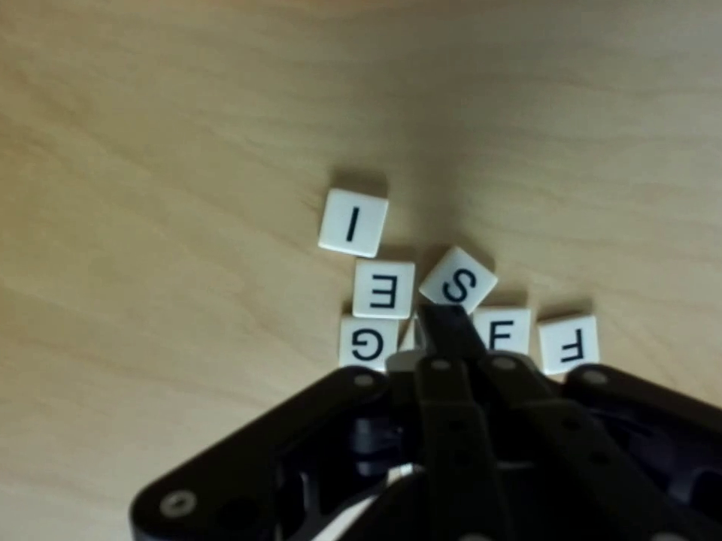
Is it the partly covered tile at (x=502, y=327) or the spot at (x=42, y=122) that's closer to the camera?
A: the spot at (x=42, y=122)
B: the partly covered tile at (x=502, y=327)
A
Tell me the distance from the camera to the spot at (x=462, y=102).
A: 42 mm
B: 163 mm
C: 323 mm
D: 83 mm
B
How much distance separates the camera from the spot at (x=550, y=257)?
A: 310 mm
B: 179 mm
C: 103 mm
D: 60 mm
B
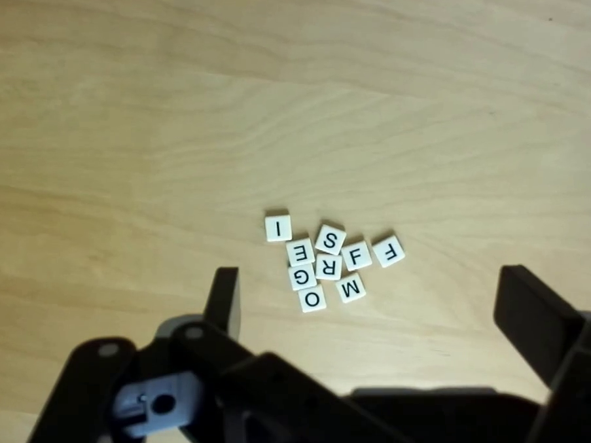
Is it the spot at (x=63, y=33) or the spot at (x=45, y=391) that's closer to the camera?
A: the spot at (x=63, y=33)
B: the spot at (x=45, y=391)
A
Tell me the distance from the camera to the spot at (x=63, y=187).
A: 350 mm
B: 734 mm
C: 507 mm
A
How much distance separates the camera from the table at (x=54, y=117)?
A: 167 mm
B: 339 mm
B
